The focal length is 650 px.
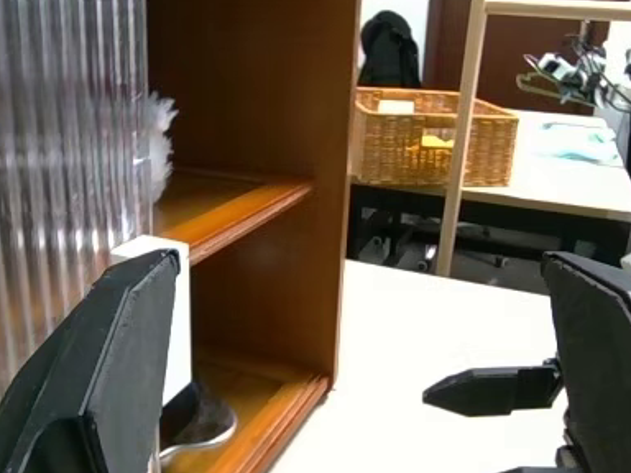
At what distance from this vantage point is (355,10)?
1.419 ft

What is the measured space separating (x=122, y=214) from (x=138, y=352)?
0.168 meters

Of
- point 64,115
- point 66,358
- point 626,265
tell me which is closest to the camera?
point 66,358

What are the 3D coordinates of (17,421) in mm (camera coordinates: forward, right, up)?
(69, -32, -20)

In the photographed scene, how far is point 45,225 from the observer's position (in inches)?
8.43

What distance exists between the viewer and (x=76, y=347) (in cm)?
7.8

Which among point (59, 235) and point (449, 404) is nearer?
point (59, 235)

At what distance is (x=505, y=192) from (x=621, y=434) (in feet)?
3.219

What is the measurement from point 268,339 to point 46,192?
33.3cm

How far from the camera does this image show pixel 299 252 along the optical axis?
50.5cm

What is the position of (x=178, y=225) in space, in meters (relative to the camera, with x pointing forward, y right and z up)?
(0.332, -0.070, 0.005)

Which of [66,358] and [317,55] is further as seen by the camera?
[317,55]

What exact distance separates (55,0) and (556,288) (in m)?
0.176

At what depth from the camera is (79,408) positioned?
69mm

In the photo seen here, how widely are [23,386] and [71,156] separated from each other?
16.2cm

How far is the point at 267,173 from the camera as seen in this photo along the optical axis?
480 millimetres

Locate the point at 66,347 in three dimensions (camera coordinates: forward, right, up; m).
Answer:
(0.078, -0.030, -0.013)

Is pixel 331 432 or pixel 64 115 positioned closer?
pixel 64 115

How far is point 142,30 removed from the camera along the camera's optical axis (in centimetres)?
24.0

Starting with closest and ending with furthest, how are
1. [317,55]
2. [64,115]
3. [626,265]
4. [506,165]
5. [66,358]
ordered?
[66,358] < [64,115] < [626,265] < [317,55] < [506,165]

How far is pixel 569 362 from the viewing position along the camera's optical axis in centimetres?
10.4

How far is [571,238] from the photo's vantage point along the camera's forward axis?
1038 mm

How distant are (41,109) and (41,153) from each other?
0.014m
